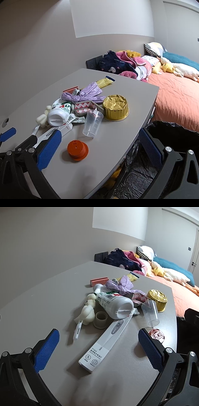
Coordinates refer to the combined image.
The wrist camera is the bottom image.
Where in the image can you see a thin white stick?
(77, 330)

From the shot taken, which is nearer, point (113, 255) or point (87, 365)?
point (87, 365)

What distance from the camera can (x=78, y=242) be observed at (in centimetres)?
40.8

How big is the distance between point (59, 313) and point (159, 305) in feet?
0.915

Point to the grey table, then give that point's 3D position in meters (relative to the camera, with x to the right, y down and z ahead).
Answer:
[36, 302], at (-0.195, -0.012, 0.252)

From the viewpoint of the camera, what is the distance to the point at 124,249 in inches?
38.72

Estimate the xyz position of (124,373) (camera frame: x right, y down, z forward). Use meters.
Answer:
(0.043, 0.115, 0.134)

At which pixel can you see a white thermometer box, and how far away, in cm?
(106, 343), 16.3 cm

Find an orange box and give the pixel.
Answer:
(98,280)

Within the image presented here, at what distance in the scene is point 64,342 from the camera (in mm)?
173

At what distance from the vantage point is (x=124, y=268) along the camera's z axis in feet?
1.979

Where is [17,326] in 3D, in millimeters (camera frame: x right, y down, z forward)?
(-211, 51, 180)

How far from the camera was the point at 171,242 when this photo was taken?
5.605 feet

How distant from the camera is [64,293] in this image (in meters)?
0.292

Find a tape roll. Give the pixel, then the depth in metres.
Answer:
[100,319], 0.212 metres

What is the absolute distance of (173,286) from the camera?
3.449 ft

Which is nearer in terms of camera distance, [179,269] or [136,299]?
[136,299]

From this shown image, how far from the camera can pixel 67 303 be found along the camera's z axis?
0.258 metres

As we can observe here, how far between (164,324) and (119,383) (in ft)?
0.623

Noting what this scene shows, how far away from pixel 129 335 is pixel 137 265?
0.564 meters

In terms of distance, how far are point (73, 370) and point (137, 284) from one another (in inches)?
14.25

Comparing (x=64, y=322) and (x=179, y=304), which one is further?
(x=179, y=304)
